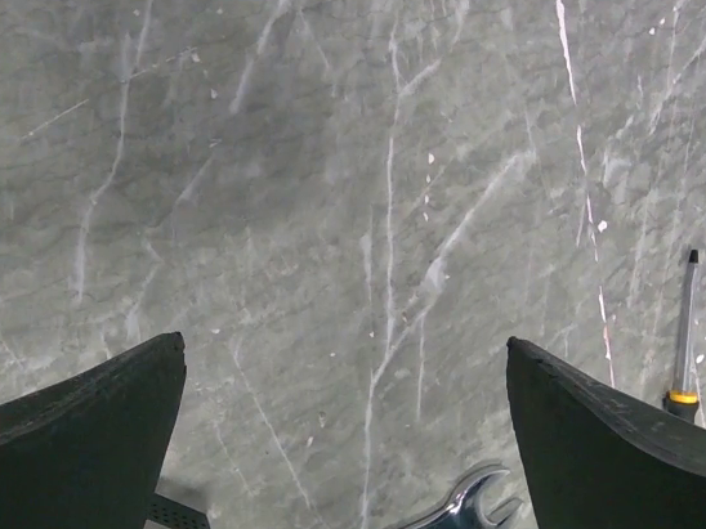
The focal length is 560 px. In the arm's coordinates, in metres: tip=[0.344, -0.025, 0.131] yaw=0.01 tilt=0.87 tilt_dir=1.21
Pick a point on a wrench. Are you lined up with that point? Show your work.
Wrench: pixel (456, 523)
Spot straight below the gripper: (249, 296)
Offset right in the image ≈ 0.120 m
Offset up in the image ≈ -0.138 m
Image right, in the arm's axes = (cos(yaw), sin(yaw)) = (cos(0.01), sin(0.01)) = (1.000, 0.010)
Image up, in the arm's axes = (-sin(yaw), cos(yaw)) = (-0.010, 1.000)
Move = offset right · image right + offset up · image up = 0.120 · (1.000, 0.010) + (-0.138) · (-0.010, 1.000) = (0.121, -0.137) m
Target = tip + move = (0.344, -0.025) + (0.121, -0.137) = (0.465, -0.162) m
Length of the move = √(0.121² + (-0.137)²) = 0.183 m
Lined up (within 0.02 m)? 0.183 ≥ 0.02, so no
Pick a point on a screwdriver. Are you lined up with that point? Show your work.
Screwdriver: pixel (679, 402)
Spot straight below the gripper: (249, 296)
Offset right in the image ≈ 0.290 m
Offset up in the image ≈ -0.083 m
Image right, in the arm's axes = (cos(yaw), sin(yaw)) = (cos(0.01), sin(0.01)) = (1.000, 0.010)
Image up, in the arm's axes = (-sin(yaw), cos(yaw)) = (-0.010, 1.000)
Move = offset right · image right + offset up · image up = 0.290 · (1.000, 0.010) + (-0.083) · (-0.010, 1.000) = (0.291, -0.080) m
Target = tip + move = (0.344, -0.025) + (0.291, -0.080) = (0.635, -0.105) m
Length of the move = √(0.291² + (-0.080)²) = 0.302 m
Lined up (within 0.02 m)? 0.302 ≥ 0.02, so no
